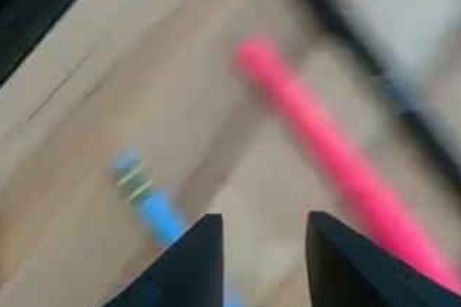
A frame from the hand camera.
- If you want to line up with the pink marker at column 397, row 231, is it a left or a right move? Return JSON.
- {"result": "right"}
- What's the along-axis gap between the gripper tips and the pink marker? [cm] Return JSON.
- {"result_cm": 4.5}
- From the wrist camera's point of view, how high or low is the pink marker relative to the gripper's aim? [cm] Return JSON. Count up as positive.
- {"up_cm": -2.7}
